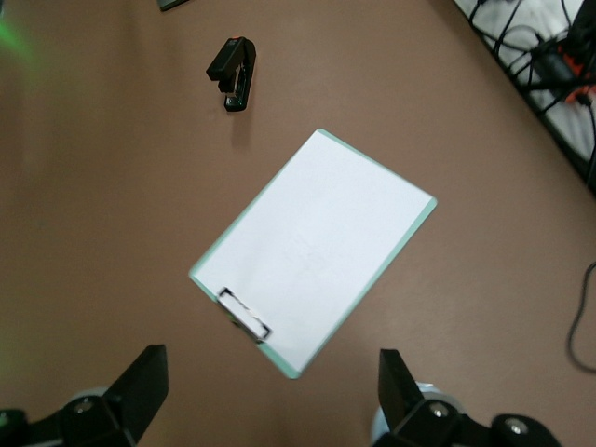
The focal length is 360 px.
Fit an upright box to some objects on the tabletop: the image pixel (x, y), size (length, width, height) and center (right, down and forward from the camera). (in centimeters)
1. black stapler: [233, 67], [12.3, 3.6, 8.5], [-10.6, -26.5, 61.3] cm

